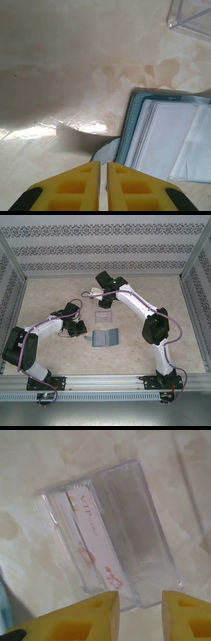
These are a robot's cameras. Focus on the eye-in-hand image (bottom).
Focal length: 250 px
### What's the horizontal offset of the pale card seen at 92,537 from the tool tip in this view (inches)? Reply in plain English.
To line the gripper up with the pale card seen at 92,537, it needs to move 1.4 inches to the left.

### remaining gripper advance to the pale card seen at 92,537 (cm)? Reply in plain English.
The pale card seen at 92,537 lies ahead of the gripper tips, along the gripper axis, by 8.9 centimetres.

